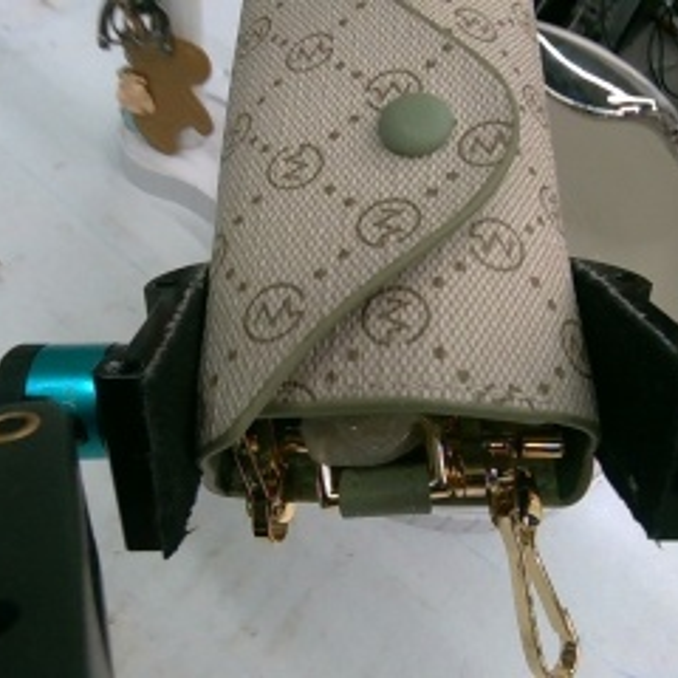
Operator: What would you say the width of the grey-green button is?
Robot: 1.1cm
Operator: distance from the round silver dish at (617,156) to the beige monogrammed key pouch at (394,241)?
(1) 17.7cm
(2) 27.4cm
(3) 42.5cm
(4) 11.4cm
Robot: (4)
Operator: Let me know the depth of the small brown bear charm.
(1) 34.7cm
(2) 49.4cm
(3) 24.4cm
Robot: (3)
